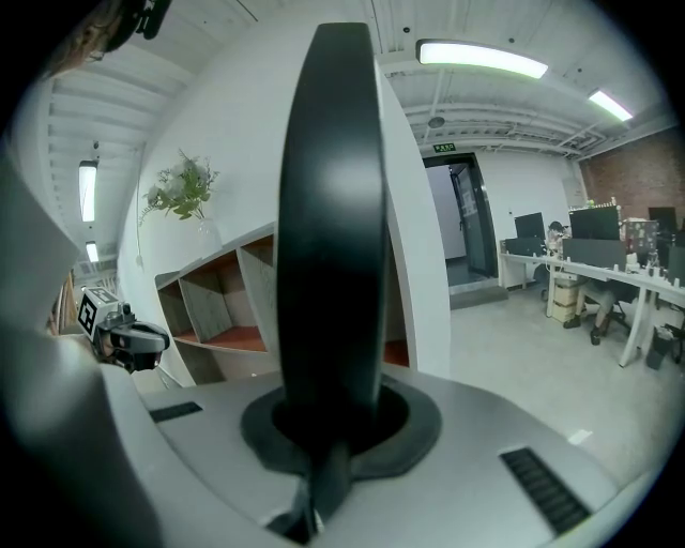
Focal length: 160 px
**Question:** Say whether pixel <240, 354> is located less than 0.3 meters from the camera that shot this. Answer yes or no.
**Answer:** No.

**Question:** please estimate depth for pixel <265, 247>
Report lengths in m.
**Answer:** 0.315

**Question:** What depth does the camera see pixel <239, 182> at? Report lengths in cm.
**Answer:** 37.9

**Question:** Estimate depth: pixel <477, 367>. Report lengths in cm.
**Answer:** 131.9

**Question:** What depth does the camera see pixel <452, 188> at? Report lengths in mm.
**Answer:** 2767

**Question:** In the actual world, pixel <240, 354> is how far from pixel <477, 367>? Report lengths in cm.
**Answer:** 212.3

